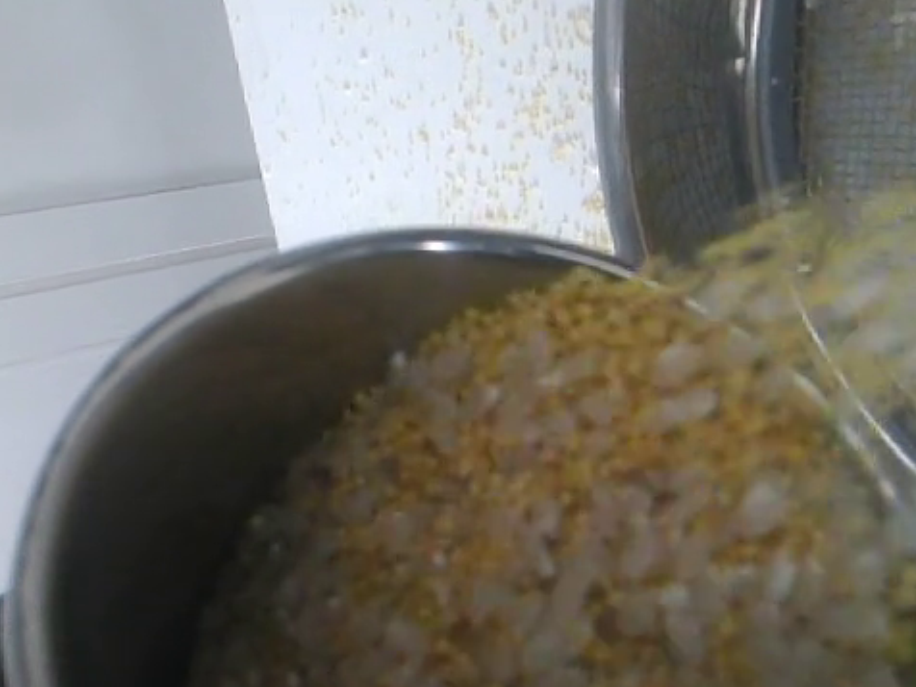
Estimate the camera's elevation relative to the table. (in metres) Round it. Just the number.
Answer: 0.18
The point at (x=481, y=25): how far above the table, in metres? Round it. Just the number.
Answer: 0.00
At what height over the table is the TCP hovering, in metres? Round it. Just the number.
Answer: 0.13
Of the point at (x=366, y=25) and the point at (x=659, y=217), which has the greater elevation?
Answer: point at (x=659, y=217)
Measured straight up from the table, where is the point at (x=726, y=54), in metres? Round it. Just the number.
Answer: 0.02
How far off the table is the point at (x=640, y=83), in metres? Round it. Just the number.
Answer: 0.04
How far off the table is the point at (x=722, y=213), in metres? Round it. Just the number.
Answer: 0.02
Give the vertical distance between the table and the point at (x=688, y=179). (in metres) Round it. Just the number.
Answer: 0.03
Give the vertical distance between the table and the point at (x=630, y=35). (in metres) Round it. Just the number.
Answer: 0.04
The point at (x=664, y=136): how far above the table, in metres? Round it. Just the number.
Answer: 0.03
